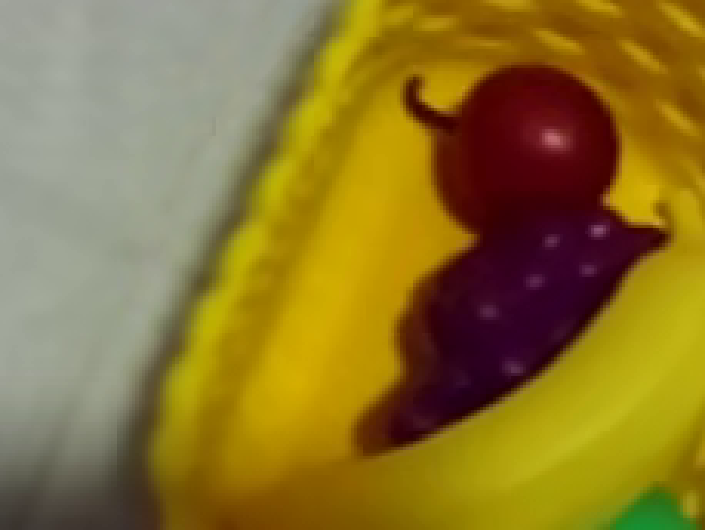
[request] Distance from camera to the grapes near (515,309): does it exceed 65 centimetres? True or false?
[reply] False
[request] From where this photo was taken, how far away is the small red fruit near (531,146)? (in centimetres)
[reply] 30.9 centimetres or so.
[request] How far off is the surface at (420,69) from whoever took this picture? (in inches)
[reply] 13.4 inches, roughly.
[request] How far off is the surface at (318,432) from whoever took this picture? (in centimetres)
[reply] It's roughly 30.7 centimetres from the lens.
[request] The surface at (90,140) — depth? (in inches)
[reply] Estimated at 12.5 inches.
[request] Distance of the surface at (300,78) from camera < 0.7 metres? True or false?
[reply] True
